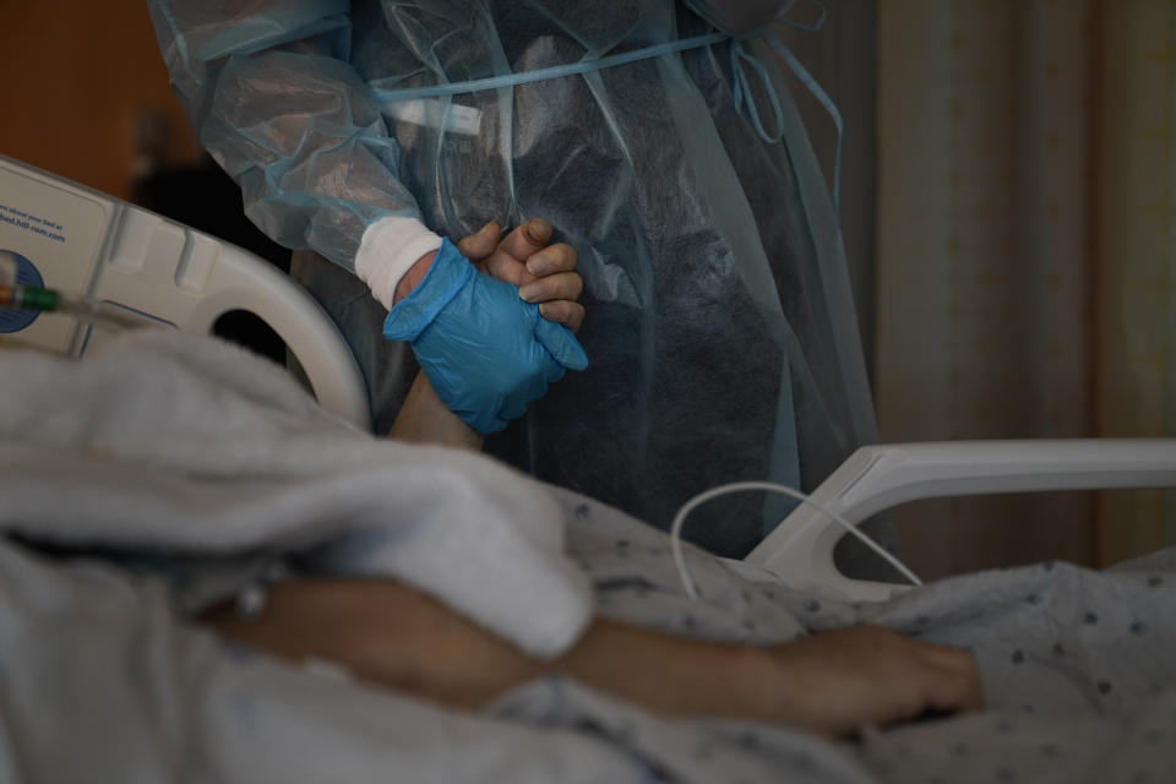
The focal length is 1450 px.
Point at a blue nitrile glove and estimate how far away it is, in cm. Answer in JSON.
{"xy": [482, 342], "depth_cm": 110.5}
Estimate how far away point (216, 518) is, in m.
0.733
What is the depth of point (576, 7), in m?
1.151
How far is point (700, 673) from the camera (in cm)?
78.8
